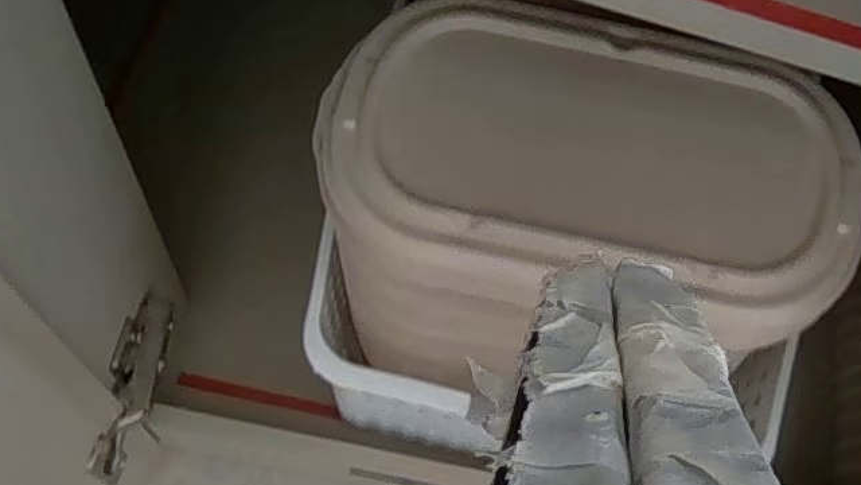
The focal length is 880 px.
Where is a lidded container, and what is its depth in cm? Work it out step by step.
Location: (589, 130)
Endpoints: (326, 208), (858, 148)
Size in the image = sqrt((858 - 326)**2 + (208 - 148)**2) = 535 px
Real size ~ 22.7 cm
Distance from the camera = focal length * real size / size in the image = 880 * 22.7 / 535 = 37.3 cm
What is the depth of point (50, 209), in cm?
34.3
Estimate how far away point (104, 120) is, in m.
0.376
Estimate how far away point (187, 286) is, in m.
0.612
